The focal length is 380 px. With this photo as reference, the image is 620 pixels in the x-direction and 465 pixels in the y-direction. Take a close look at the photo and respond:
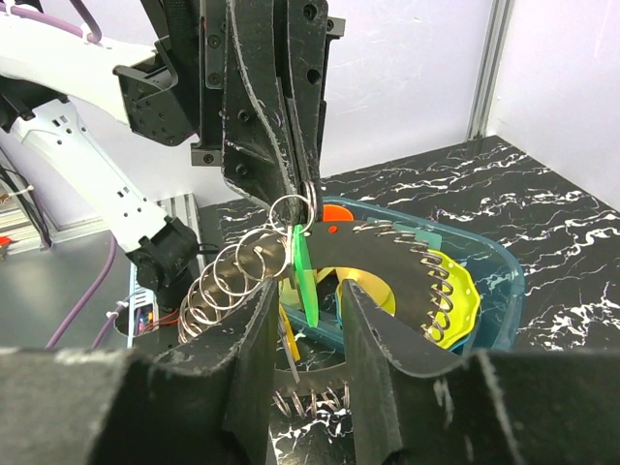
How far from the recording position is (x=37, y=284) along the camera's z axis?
0.670m

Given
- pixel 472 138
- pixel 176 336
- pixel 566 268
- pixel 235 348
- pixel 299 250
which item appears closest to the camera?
pixel 235 348

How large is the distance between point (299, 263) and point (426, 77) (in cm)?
83.4

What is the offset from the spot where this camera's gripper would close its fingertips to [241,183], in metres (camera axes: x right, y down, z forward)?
(-0.039, -0.049, 0.066)

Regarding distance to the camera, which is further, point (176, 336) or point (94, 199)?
point (176, 336)

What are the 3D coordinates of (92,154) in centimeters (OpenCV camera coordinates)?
(-27.0, -10.0, 45.9)

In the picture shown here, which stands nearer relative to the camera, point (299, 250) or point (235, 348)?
point (235, 348)

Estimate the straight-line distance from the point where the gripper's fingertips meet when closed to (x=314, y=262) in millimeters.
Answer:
18

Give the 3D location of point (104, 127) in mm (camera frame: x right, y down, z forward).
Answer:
(-392, -204, 703)

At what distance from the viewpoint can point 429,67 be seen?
837 millimetres

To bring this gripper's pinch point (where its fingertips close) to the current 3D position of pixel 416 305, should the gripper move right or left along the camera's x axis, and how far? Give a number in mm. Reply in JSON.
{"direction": "right", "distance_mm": 46}

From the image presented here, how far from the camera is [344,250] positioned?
0.165 m

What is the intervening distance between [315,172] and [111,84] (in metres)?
0.250

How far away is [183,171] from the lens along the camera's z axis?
31.73 inches

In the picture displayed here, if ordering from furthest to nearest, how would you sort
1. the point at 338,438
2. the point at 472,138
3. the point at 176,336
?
the point at 472,138, the point at 176,336, the point at 338,438

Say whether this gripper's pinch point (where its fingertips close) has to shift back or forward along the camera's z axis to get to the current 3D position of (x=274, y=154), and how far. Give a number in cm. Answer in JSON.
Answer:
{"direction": "forward", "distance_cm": 2.7}

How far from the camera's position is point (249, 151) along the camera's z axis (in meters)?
0.200

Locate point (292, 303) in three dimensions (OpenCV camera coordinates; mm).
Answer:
(-30, 94, 531)

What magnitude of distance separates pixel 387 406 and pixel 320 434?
430 millimetres

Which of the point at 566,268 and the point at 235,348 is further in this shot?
the point at 566,268

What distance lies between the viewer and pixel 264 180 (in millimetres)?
197

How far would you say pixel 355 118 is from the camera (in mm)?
859

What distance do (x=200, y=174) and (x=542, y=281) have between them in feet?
2.226

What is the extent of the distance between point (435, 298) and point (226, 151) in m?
0.134

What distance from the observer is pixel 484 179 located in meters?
0.799

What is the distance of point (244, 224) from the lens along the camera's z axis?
2.483 feet

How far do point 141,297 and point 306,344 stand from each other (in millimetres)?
293
